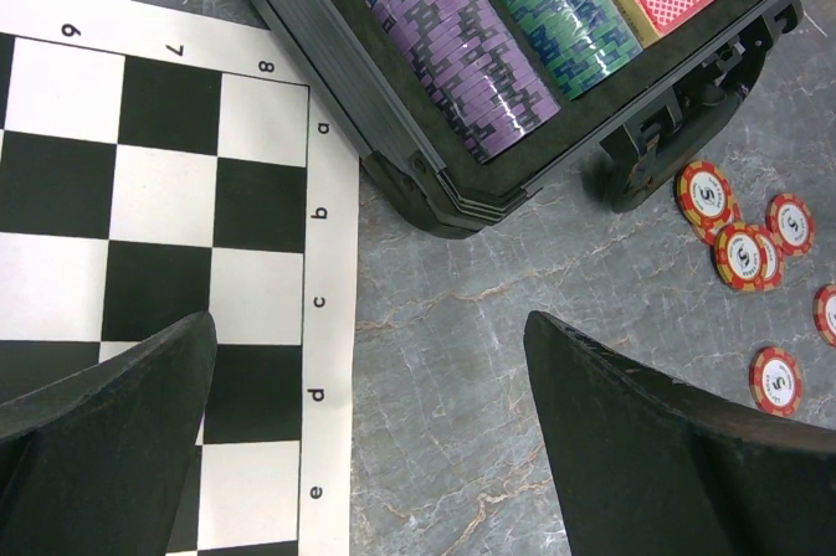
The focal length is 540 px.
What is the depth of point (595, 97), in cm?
21.4
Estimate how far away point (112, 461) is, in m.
0.09
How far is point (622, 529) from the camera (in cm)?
9.2
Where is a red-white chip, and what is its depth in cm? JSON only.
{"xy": [790, 221], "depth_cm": 33.1}
